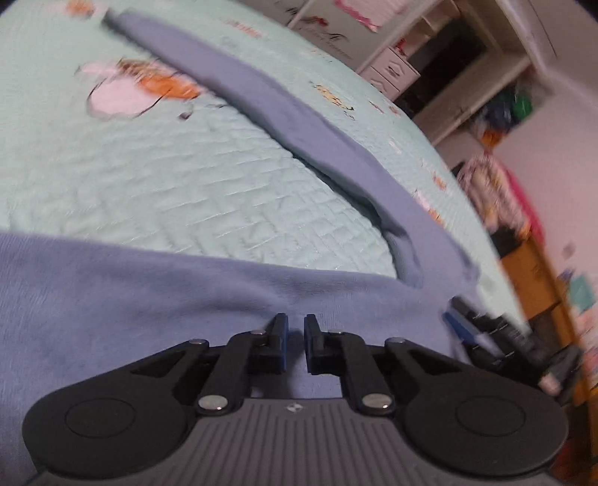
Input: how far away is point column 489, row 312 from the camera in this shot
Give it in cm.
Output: I'd say 47.1 centimeters.
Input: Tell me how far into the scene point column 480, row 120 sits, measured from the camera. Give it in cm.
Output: Estimated at 221.8 centimeters.
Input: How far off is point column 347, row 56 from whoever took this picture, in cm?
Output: Point column 347, row 56 sits about 184.1 centimeters away.
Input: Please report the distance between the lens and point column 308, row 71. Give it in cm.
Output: I'd estimate 59.9 centimeters.
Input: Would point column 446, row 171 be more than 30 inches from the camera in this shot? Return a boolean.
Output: True
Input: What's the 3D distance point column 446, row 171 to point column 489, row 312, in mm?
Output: Straight line: 787 millimeters.
